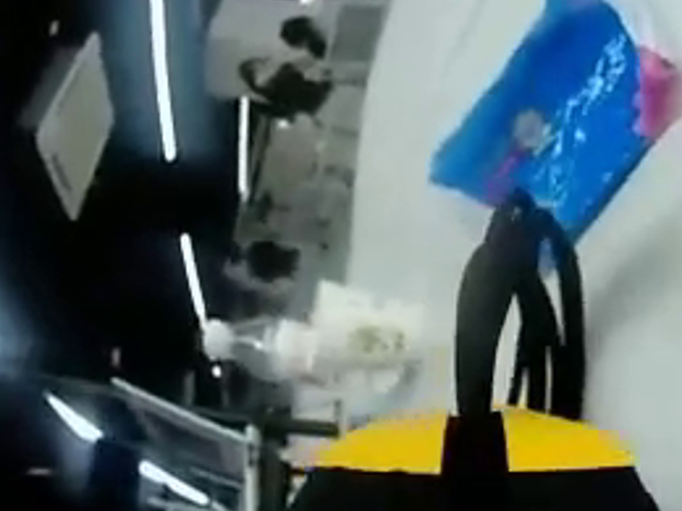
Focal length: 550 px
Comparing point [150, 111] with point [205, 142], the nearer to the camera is point [150, 111].
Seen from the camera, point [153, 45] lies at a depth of 4.52 m.
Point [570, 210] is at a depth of 0.22 m.
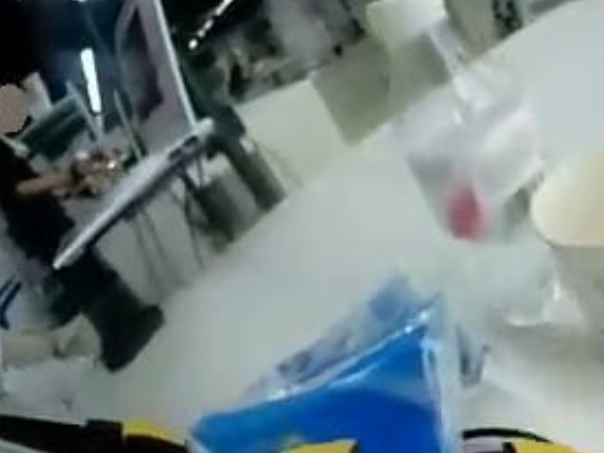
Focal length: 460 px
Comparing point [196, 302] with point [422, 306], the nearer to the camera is point [422, 306].
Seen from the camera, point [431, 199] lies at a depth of 0.21 m.
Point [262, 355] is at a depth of 0.35 m.
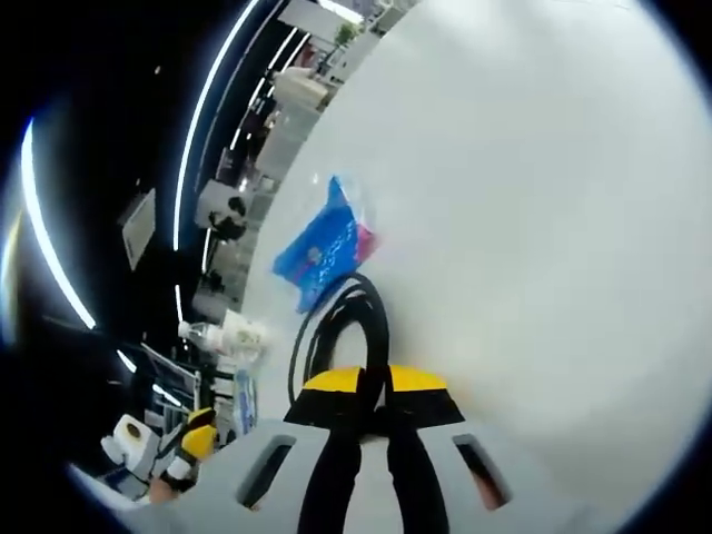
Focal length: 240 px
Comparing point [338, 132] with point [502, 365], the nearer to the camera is point [502, 365].
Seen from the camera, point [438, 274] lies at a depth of 0.12 m.
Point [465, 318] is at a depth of 0.10 m.
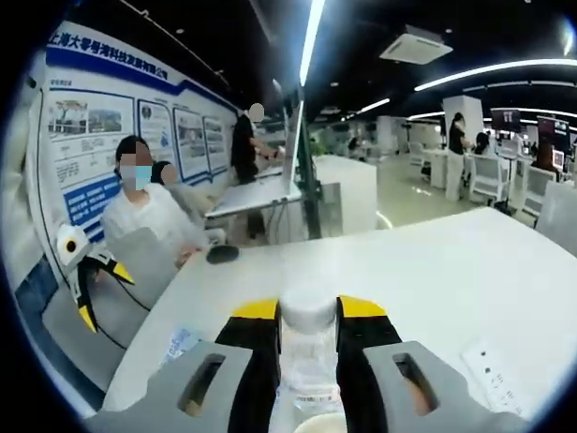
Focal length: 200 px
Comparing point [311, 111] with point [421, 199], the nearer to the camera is point [421, 199].
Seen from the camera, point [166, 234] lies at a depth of 0.74 m.
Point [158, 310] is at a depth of 0.34 m.
